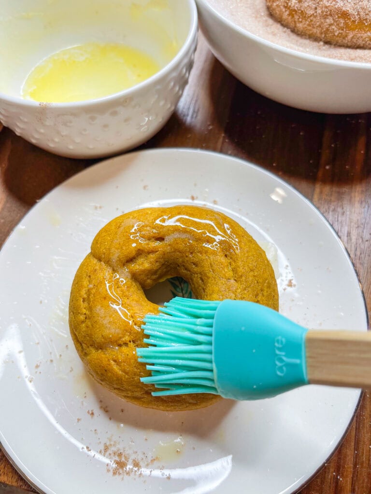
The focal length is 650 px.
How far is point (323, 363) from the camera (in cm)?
20.6
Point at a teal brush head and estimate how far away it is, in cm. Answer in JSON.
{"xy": [222, 350], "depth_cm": 22.4}
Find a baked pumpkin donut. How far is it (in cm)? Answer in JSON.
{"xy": [148, 266], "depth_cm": 26.9}
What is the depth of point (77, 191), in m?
0.303
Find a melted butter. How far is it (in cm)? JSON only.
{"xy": [87, 73], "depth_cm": 33.0}
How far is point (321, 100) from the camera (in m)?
0.297
